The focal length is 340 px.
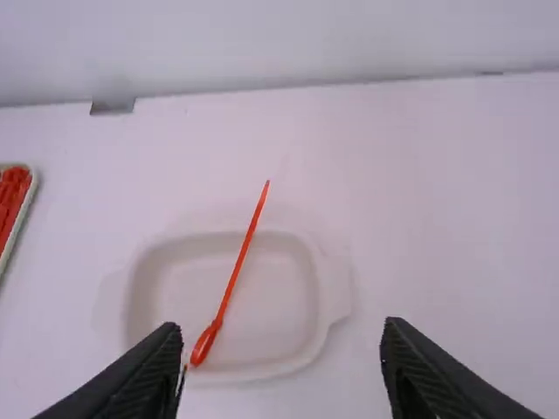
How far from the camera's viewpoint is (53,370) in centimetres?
32.8

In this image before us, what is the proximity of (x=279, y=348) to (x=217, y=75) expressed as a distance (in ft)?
1.288

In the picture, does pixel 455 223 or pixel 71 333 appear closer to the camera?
pixel 71 333

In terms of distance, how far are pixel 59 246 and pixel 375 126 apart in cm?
42.3

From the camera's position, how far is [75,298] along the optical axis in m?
0.363

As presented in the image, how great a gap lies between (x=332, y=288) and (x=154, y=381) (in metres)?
0.258

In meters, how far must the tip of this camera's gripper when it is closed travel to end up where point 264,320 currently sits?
0.257

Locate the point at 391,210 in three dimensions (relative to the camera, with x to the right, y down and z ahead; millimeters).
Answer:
(130, -3, 400)

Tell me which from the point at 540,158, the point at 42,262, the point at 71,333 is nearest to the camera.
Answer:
the point at 71,333

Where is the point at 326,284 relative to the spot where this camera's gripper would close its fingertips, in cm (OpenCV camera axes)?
(4.2, 3.1, 22.6)

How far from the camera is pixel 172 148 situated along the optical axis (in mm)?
462

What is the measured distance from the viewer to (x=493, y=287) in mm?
351

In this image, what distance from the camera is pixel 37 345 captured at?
341mm

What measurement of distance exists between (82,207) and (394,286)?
0.379 meters

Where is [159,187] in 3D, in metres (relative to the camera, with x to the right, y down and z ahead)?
(-0.153, -0.033, 0.431)

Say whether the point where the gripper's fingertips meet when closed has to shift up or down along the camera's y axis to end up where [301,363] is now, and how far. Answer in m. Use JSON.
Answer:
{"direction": "down", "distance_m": 0.094}

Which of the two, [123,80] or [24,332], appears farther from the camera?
[123,80]

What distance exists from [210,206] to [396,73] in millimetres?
345

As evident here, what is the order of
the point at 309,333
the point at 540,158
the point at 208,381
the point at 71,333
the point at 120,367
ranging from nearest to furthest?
1. the point at 120,367
2. the point at 208,381
3. the point at 309,333
4. the point at 71,333
5. the point at 540,158

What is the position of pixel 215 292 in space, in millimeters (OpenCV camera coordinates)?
(-68, 83, 359)

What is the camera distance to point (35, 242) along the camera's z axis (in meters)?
0.399

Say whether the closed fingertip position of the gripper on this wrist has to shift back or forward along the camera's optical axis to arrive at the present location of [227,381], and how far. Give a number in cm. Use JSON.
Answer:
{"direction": "forward", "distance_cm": 19.0}

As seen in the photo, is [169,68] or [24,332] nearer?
[24,332]

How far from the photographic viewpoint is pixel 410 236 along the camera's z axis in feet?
1.256

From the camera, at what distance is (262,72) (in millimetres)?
507

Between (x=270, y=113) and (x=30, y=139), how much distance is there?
1.126 ft

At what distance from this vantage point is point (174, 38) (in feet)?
1.502
